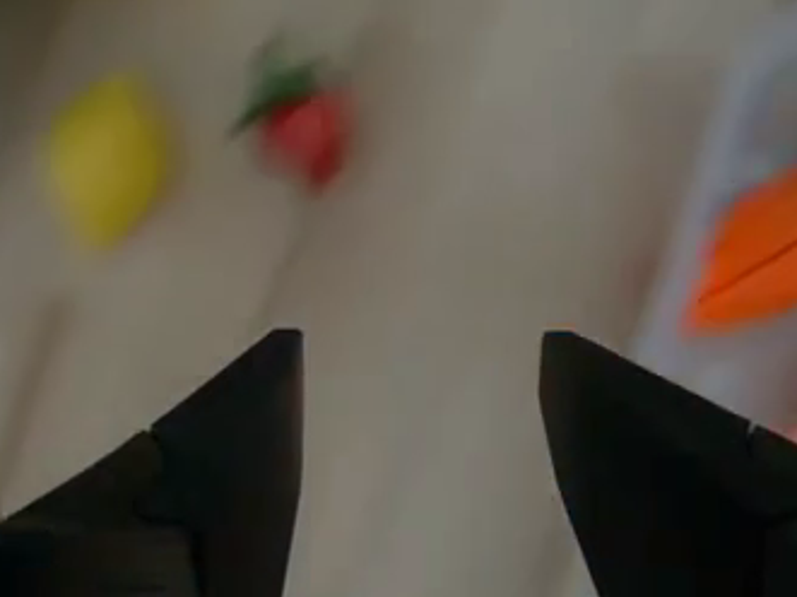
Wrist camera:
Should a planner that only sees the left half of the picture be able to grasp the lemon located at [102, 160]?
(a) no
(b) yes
b
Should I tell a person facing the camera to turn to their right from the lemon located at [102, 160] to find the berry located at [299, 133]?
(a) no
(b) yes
a
